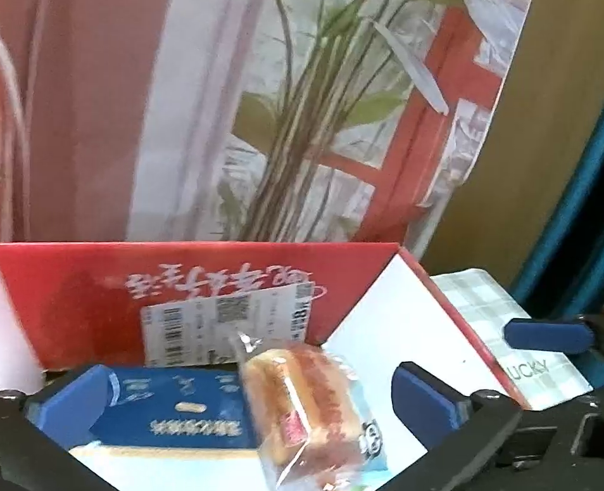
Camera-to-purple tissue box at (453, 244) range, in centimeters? not in the image
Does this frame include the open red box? yes
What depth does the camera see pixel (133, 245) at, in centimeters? 27.2
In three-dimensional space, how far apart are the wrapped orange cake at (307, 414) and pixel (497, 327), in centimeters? 35.9
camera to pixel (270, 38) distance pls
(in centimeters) 39.9
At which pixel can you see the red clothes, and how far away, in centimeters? not in this picture
